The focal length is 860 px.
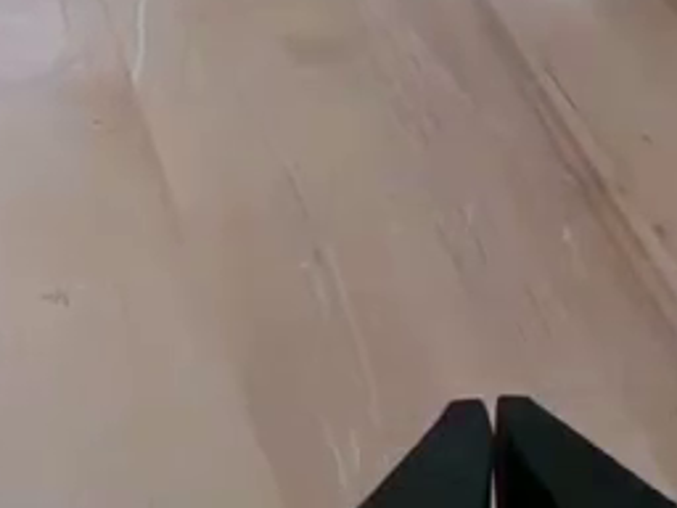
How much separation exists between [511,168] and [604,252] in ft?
0.114

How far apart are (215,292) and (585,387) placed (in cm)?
8.7

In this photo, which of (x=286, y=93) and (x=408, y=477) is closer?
(x=408, y=477)

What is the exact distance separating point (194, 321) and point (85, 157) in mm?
47

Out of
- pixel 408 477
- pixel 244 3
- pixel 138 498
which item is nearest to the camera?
pixel 408 477

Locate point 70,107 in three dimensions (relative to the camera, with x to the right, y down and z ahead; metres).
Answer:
(-0.060, -0.033, 0.202)

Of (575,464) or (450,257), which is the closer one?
(575,464)

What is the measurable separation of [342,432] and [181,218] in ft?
0.194

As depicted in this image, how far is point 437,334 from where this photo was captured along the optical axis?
0.191 meters

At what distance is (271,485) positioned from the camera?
157 millimetres

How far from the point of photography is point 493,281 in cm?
20.8

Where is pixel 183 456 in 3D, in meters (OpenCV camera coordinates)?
(-0.027, 0.036, 0.156)

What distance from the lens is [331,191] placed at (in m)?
0.210

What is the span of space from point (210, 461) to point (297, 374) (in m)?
0.026

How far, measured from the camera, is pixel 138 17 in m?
0.229

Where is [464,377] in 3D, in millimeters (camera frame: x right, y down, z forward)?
(28, 27, 186)

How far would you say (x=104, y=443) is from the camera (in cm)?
15.4

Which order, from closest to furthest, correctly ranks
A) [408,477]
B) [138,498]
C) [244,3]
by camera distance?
[408,477] < [138,498] < [244,3]

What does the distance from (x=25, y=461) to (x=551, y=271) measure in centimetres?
13.0

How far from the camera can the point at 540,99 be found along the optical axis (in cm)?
26.3

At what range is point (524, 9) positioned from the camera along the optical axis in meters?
0.295

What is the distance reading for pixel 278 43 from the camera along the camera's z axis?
0.240m
